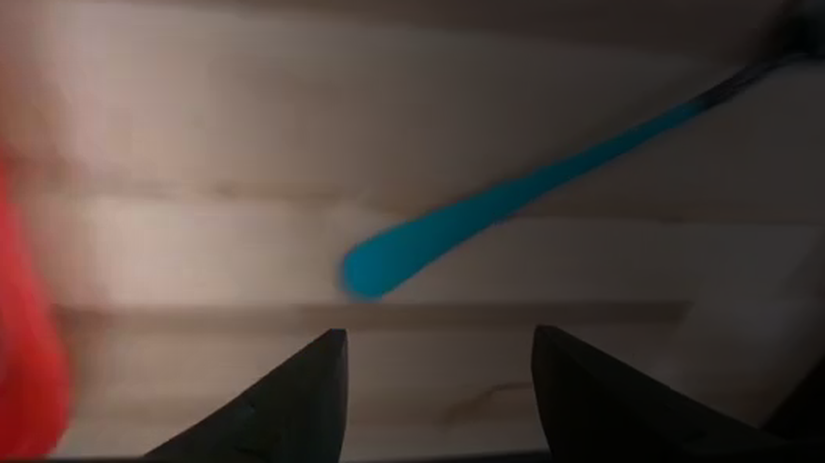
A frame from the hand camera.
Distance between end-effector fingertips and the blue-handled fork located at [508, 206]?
About 2.6 in.
